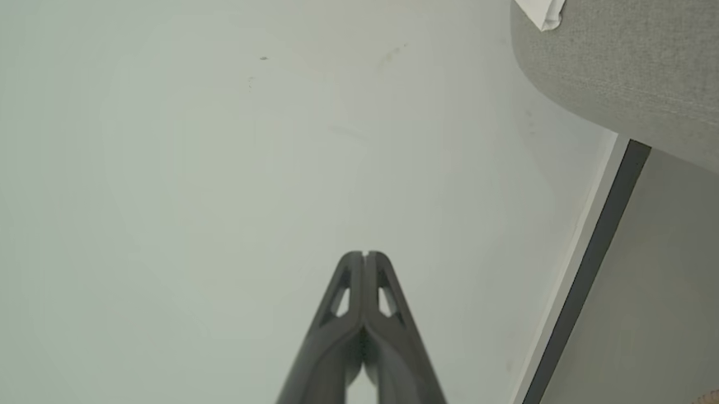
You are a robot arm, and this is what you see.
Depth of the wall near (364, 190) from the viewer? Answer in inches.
~24.7 inches

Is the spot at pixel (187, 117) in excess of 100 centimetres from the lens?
No

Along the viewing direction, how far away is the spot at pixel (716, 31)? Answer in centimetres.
~17.3 centimetres

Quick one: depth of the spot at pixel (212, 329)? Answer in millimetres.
~717 millimetres

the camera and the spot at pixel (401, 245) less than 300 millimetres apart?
No

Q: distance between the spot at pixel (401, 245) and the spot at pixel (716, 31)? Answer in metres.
~0.520 metres

